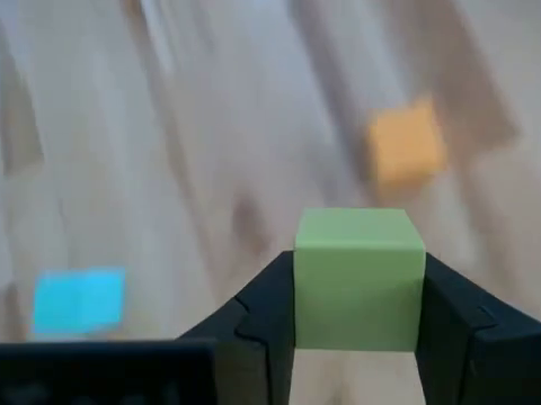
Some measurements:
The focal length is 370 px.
Let me know the depth of the spot at x=20, y=311. Round it.
24 centimeters.
The light green cube at pixel x=356, y=270 or the spot at x=8, y=288, which one's closer?
The light green cube at pixel x=356, y=270.
Pick the nearer of the spot at x=496, y=309 and the spot at x=347, y=149.
The spot at x=496, y=309.
How far from the camera would you say the spot at x=441, y=273 is? Round it.
8 centimeters.
How far does the spot at x=454, y=316 lie from the point of view of this shot? Round it.
6 centimeters.
Tell me the distance from the viewpoint to the spot at x=139, y=335. Round it.
22 centimeters.
